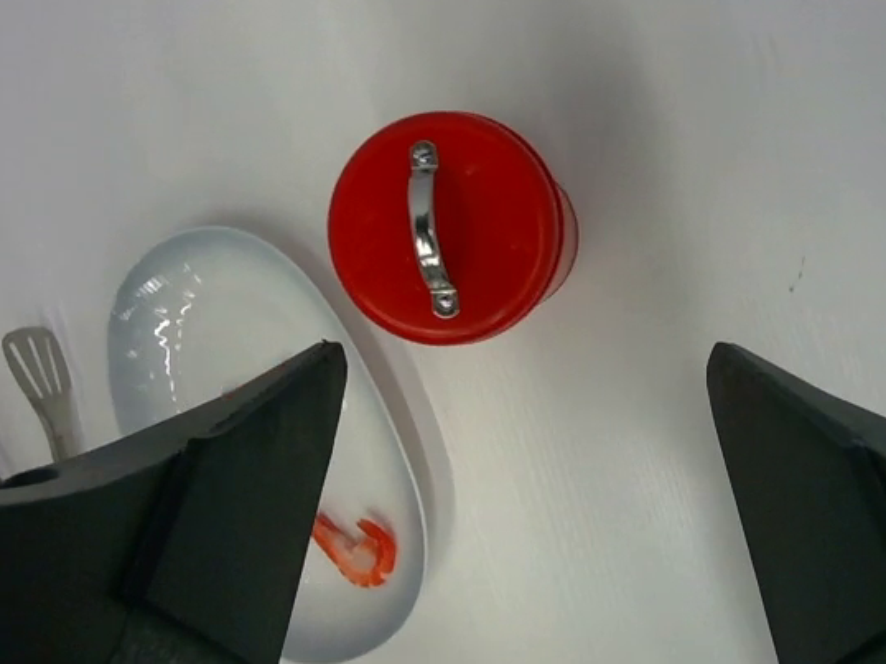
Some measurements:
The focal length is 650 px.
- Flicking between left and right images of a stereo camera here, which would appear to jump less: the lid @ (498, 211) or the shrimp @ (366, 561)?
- the shrimp
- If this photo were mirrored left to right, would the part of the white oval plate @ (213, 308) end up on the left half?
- no
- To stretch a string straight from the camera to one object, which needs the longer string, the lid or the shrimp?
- the shrimp
